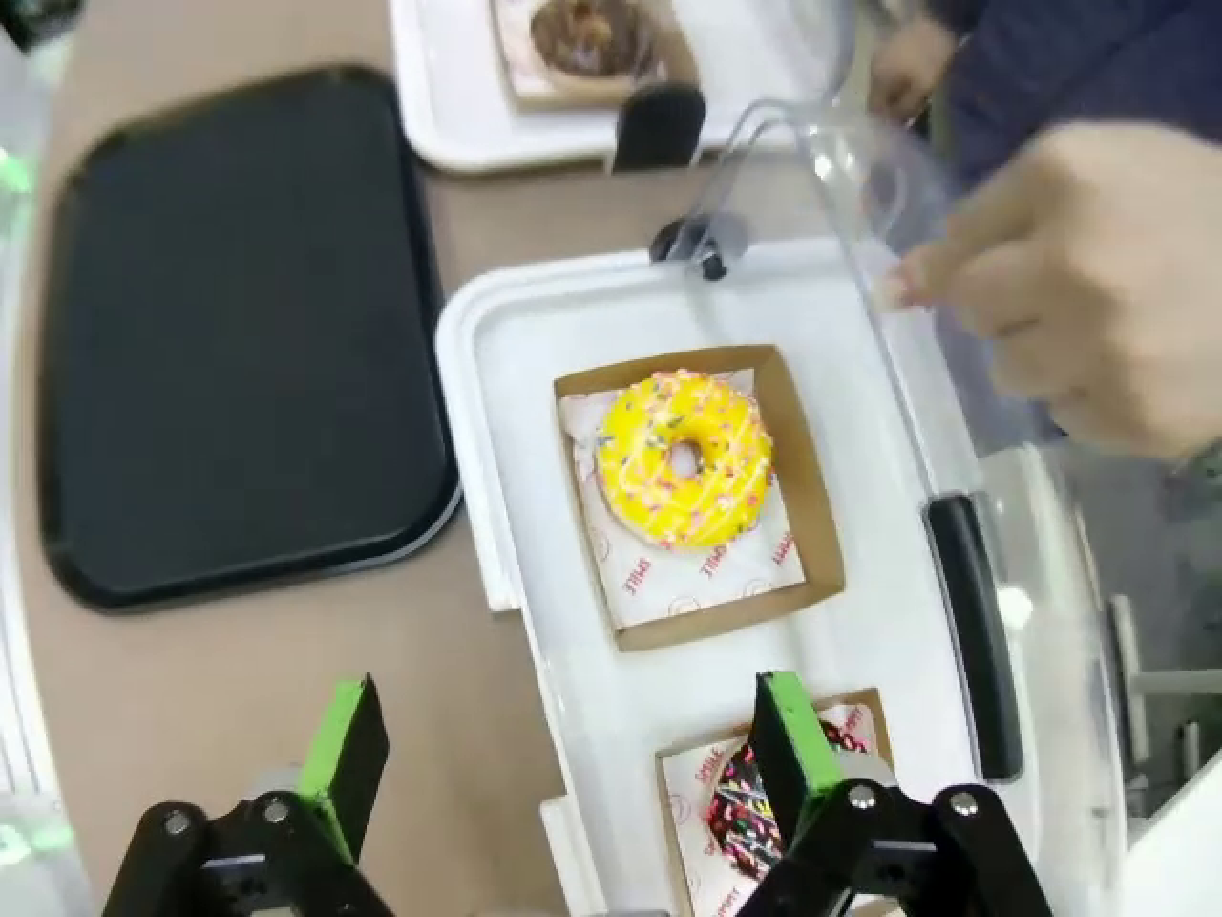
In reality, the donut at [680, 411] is 9.0 cm wide.
